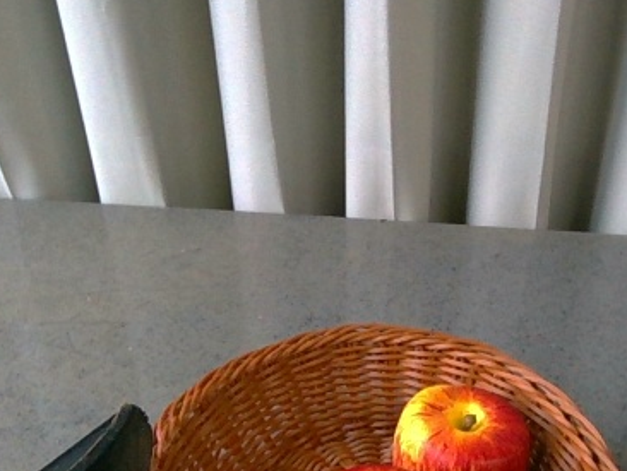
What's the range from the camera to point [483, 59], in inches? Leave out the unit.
25
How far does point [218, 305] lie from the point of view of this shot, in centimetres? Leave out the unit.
58
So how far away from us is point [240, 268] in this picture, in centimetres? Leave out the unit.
64
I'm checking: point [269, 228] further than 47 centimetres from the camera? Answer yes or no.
yes
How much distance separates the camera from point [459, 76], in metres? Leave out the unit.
0.65
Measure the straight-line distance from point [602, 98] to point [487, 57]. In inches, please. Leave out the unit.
5
